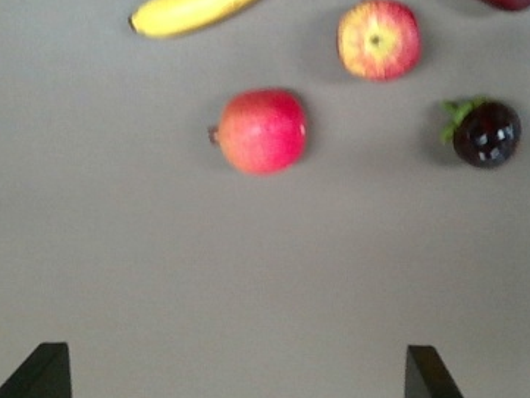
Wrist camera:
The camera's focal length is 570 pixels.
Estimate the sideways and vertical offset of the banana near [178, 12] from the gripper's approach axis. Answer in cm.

Left: 7.4 cm / up: 16.1 cm.

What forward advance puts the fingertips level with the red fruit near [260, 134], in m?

About 0.330 m.

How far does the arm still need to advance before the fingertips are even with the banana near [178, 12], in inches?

About 14.0 in.

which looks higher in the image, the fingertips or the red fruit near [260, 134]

The red fruit near [260, 134].

